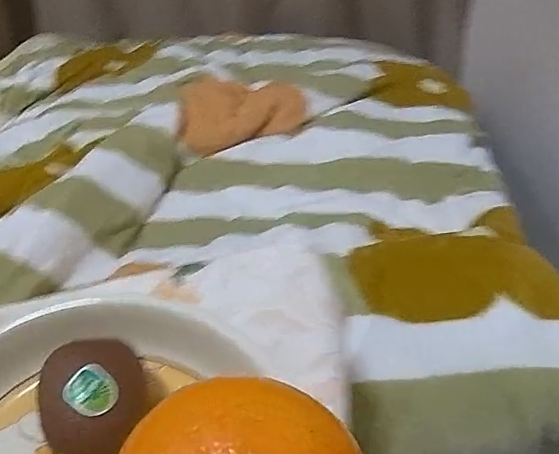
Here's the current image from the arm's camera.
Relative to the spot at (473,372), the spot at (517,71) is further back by 51 cm.
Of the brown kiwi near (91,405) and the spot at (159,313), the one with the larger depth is the spot at (159,313).
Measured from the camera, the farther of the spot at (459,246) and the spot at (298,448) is the spot at (459,246).
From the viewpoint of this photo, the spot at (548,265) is 41 cm away.
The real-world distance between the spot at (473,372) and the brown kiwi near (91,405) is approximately 30 cm.
